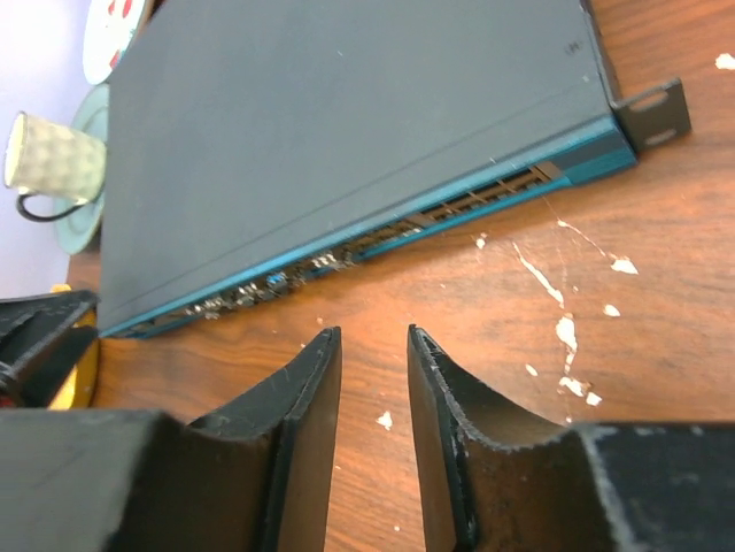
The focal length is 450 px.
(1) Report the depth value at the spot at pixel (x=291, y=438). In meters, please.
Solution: About 0.065m.
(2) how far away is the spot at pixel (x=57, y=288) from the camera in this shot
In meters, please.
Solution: About 0.544m.
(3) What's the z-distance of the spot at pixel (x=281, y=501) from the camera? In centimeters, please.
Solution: About 5.9cm.
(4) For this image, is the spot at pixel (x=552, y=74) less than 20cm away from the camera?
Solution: Yes.
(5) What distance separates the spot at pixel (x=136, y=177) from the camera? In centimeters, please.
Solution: About 39.8cm.
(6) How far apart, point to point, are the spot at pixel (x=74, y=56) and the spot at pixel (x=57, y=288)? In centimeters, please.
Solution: About 35.6cm.
